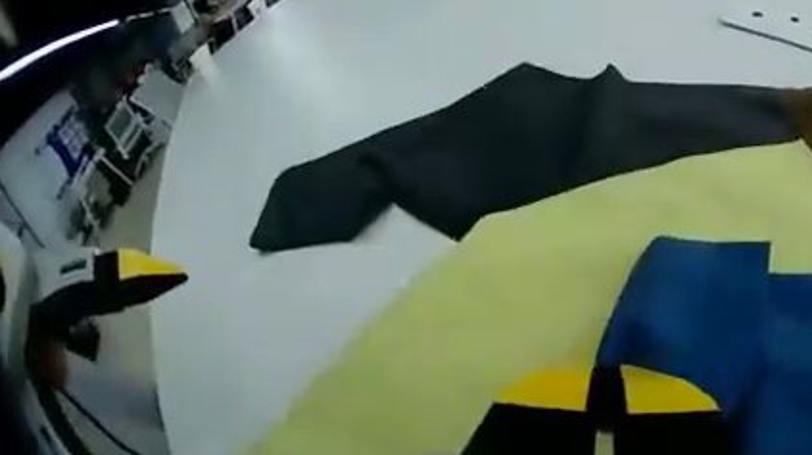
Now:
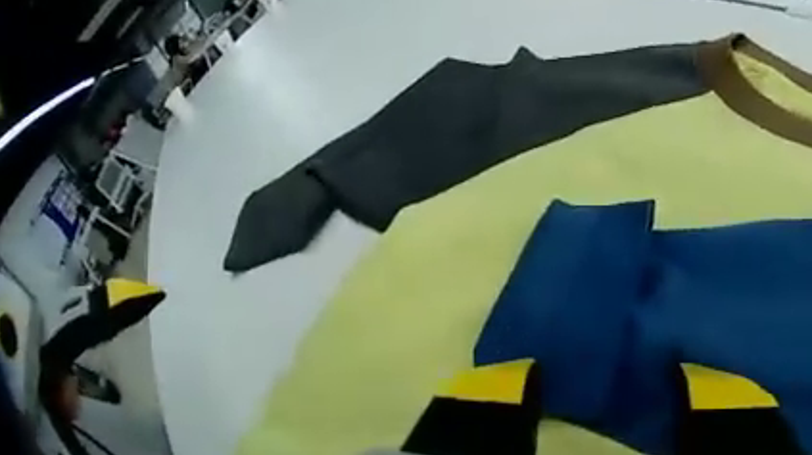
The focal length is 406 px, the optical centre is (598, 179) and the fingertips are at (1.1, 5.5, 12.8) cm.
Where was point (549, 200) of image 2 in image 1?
[655, 231]
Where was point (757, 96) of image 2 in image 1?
out of view
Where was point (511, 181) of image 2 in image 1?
[604, 202]
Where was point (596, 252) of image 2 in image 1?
[717, 287]
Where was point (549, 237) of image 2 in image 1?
[663, 267]
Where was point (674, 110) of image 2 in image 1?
[765, 153]
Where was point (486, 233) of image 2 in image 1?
[580, 251]
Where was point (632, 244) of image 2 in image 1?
[754, 283]
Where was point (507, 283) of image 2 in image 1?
[614, 307]
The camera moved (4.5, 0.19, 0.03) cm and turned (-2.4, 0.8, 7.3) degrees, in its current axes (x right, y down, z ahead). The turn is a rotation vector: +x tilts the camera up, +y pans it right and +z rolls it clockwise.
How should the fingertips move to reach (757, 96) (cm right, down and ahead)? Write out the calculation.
Match in image 1: out of view, so can't triangulate
Estimated depth ≈ 19.4 cm
Right of the camera ≈ 8.1 cm
Down from the camera ≈ -4.2 cm
From the fingertips = (right, down, depth) − fingertips = (8.1, -4.2, 19.4) − (1.1, 5.5, 12.8) = (7.0, -9.7, 6.6) cm
Would closing now pinch that exact spot? no
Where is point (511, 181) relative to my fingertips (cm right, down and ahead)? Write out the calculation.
Match in image 1: (604, 202)
Lens distortion: small
Corrected for the turn = (604, 202) rotated by (2.4, -0.8, -7.3) degrees = (600, 184)
Shift in x = 600 − 511 = 89 px
Pixels from centre = 600 − 598 = 2 px
Depth = (focal length × move right − pixels from centre × move ahead) / shift = (406 × 4.5 − 2 × 0.03) / 89 = (1827 − 0.06) / 89 = 1826.94 / 89 = 20.5 cm
Right of the camera = (x − centre x) × depth / focal length = (511 − 598) × 20.5 / 406 = -4.4 cm
Down from the camera = (y − centre y) × depth / focal length = (181 − 179) × 20.5 / 406 = 0.1 cm
From the fingertips = (right, down, depth) − fingertips = (-4.4, 0.1, 20.5) − (1.1, 5.5, 12.8) = (-5.5, -5.4, 7.7) cm
Would closing now pinch that exact spot? no
